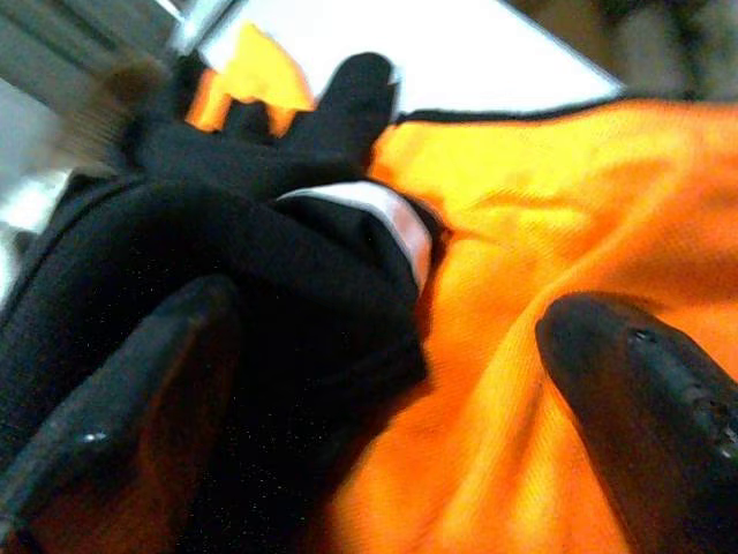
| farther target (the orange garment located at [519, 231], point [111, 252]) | The orange garment located at [519, 231] |
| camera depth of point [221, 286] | 91 millimetres |
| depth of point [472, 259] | 124 millimetres |
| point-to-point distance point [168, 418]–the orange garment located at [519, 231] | 91 millimetres |
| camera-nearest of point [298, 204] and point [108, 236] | Point [108, 236] |
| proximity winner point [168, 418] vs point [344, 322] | Point [168, 418] |
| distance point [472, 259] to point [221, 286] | 65 millimetres |
